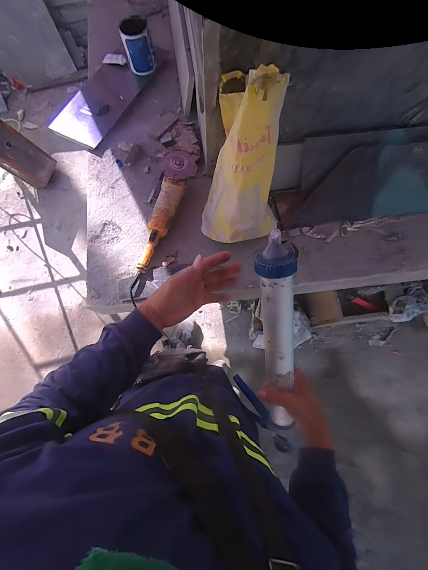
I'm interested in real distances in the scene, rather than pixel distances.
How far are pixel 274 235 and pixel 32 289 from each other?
1.687 metres

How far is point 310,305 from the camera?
1.371m

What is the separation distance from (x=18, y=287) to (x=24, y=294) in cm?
5.2

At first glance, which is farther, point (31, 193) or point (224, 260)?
point (31, 193)

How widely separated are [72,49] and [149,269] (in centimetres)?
225.1

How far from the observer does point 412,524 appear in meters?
1.291

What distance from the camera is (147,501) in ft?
0.604

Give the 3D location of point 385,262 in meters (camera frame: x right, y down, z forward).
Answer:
(0.532, -0.069, 0.758)

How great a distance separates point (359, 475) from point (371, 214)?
1.354 metres

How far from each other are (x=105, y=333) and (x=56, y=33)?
8.279ft

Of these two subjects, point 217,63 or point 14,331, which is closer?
point 217,63

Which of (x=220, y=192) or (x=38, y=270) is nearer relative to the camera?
(x=220, y=192)

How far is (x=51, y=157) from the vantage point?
1.678m

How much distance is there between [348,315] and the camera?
3.638 feet

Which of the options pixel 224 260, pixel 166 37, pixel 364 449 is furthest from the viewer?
pixel 364 449

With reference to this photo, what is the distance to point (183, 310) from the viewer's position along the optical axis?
1.484 ft

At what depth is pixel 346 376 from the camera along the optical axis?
1.399 meters

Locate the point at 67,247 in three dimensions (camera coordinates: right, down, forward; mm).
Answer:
(-950, -246, 1585)

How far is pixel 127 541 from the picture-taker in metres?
0.153

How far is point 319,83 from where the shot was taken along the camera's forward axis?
571mm

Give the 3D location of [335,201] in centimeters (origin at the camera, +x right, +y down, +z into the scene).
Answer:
(38.1, -26.3, 76.9)

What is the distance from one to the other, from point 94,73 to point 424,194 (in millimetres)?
1255

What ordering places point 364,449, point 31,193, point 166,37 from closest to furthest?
point 166,37, point 364,449, point 31,193
